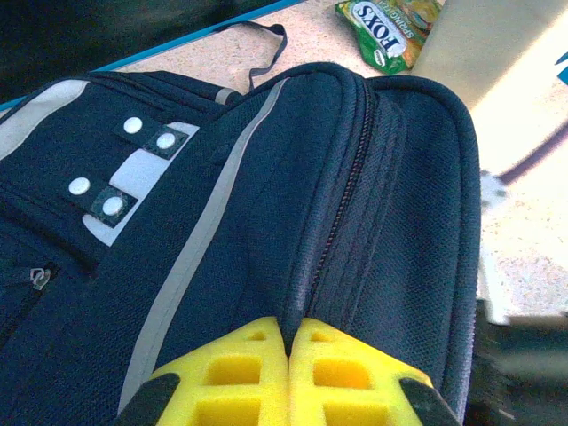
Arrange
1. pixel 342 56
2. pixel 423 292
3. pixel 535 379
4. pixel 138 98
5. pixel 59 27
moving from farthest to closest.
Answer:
pixel 342 56, pixel 59 27, pixel 138 98, pixel 535 379, pixel 423 292

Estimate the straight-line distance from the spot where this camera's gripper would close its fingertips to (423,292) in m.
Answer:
0.039

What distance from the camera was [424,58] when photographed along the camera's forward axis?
41.9 cm

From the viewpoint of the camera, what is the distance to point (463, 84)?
38.5 centimetres

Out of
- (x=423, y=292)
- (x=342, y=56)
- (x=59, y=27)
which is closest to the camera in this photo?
(x=423, y=292)

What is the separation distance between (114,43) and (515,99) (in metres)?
0.471

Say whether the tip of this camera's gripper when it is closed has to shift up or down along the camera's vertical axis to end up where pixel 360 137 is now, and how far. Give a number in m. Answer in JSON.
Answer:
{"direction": "up", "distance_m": 0.058}

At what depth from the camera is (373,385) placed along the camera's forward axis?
63mm

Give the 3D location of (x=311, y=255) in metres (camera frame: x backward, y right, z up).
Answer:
(-0.091, 0.007, -0.011)

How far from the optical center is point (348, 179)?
10.3 cm

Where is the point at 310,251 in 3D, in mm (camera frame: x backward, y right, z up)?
(-91, 7, -10)

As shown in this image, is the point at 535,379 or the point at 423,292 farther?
the point at 535,379

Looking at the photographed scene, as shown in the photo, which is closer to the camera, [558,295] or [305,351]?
[305,351]

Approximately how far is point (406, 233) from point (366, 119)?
1.51 inches

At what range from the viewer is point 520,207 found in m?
0.387

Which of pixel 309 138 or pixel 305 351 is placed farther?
pixel 309 138

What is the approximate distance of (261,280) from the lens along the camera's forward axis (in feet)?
0.349

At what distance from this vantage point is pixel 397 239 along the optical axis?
10.4 centimetres

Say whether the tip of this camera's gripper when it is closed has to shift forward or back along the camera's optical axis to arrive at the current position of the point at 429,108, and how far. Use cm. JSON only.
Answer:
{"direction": "forward", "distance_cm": 2.9}

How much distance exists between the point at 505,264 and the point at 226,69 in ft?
1.277

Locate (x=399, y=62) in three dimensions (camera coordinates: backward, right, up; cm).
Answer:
(-44.6, 15.1, 19.5)

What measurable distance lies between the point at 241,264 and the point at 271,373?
0.059m

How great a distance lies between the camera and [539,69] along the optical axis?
0.335m

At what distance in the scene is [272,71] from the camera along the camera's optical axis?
43.7 cm

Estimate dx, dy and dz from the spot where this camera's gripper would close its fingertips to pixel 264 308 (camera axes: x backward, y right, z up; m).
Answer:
(-0.010, -0.007, 0.006)

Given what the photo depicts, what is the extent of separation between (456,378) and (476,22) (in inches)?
14.84

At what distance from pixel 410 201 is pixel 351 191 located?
0.068 feet
